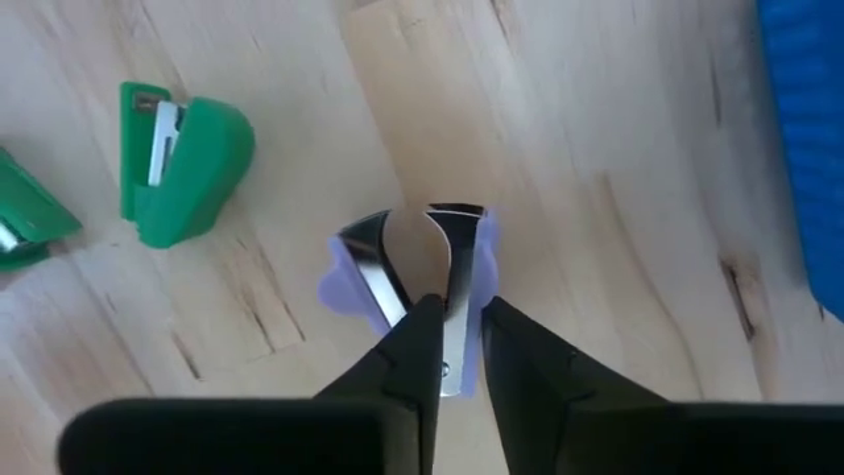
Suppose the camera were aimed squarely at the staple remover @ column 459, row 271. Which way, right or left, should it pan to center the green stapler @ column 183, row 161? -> Left.
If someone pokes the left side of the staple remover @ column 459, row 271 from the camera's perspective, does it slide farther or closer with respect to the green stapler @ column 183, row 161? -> Farther.
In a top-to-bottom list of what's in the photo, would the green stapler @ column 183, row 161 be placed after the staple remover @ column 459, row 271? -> No.
